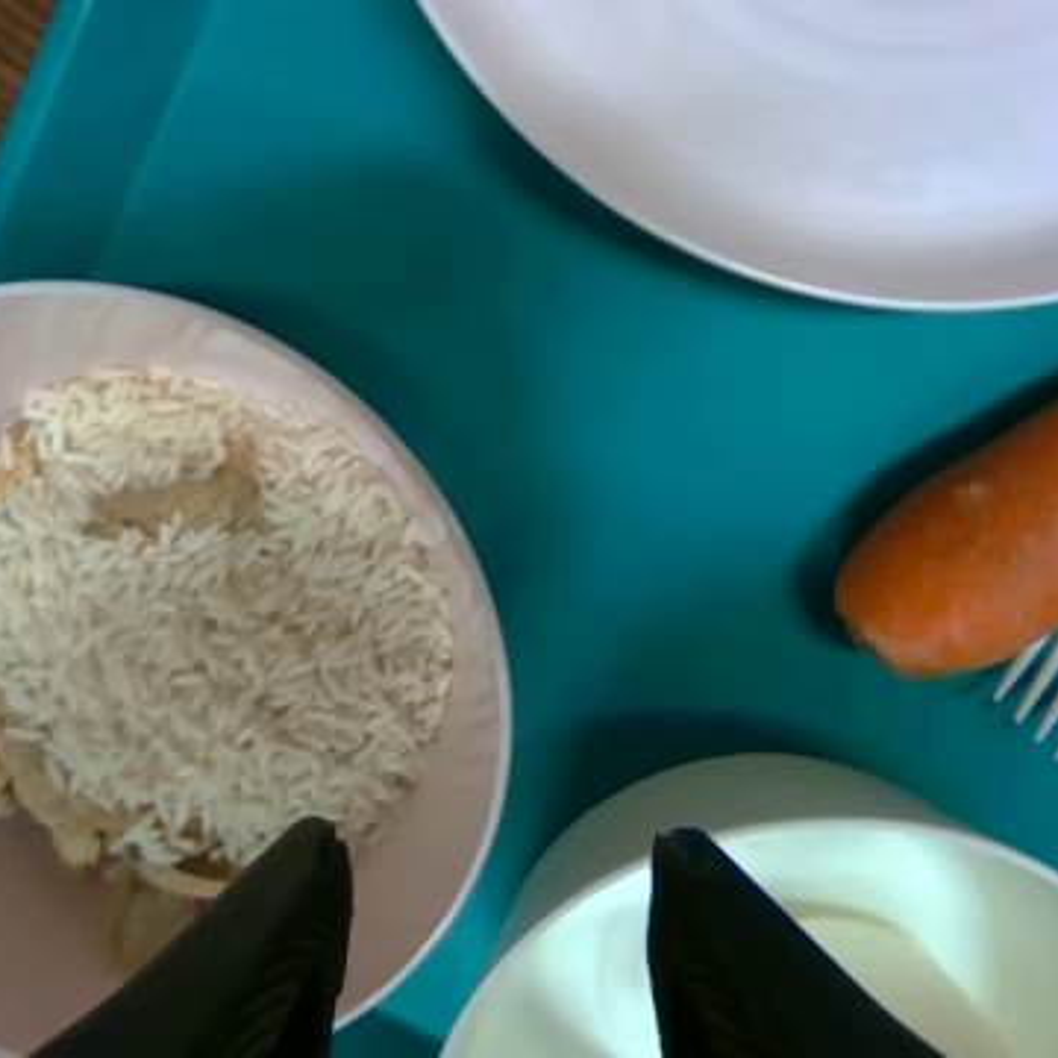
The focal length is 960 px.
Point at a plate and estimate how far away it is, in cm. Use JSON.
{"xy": [900, 151], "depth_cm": 15.6}
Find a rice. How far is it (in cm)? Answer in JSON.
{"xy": [201, 648], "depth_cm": 15.5}
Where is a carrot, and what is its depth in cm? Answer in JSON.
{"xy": [1018, 533], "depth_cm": 14.5}
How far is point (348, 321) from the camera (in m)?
0.169
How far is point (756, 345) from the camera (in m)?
0.167
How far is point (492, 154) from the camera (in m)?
0.162
